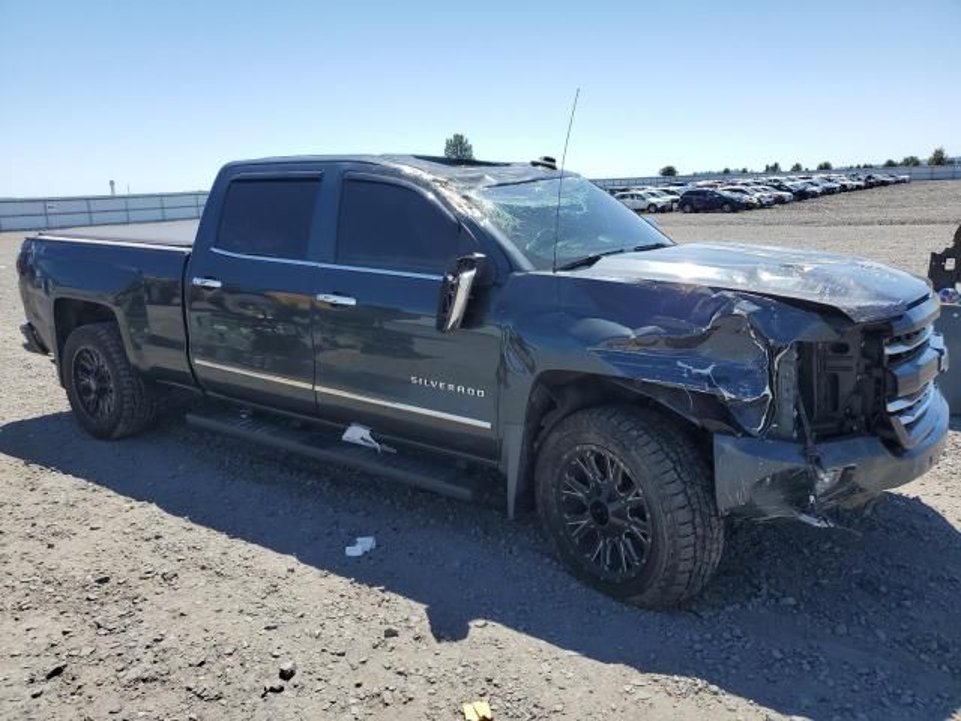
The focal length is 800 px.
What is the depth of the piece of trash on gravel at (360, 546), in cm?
415.6
